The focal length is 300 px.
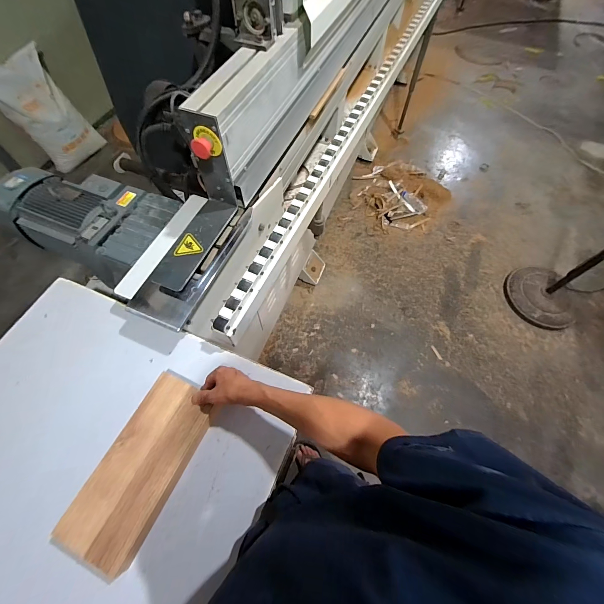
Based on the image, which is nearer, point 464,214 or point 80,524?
point 80,524

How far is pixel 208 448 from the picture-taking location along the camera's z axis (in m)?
0.603

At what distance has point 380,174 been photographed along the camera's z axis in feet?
7.404

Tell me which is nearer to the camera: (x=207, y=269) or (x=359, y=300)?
(x=207, y=269)

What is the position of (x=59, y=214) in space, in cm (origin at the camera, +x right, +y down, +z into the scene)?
(-69.4, -24.9, 86.1)

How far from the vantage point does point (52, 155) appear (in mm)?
2017

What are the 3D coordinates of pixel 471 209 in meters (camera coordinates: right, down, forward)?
(1.259, -0.692, 2.244)

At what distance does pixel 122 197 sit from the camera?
810 millimetres

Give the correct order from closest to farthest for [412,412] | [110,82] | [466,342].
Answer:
[110,82], [412,412], [466,342]

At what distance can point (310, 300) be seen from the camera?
1.766 meters

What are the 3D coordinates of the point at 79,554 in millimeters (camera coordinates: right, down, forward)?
(-358, 407, 485)

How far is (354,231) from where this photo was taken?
80.53 inches

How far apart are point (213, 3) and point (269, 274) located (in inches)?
24.12

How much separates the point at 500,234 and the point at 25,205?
2524mm

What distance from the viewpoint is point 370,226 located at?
6.780 ft

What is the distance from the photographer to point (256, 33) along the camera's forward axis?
67.5 centimetres

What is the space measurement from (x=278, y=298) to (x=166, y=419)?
826mm

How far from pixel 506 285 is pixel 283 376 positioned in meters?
1.781

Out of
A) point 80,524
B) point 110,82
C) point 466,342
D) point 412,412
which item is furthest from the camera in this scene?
point 466,342

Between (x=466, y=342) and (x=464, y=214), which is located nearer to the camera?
(x=466, y=342)

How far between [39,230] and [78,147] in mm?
1633

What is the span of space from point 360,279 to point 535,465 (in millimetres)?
1257

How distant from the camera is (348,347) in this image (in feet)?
5.470
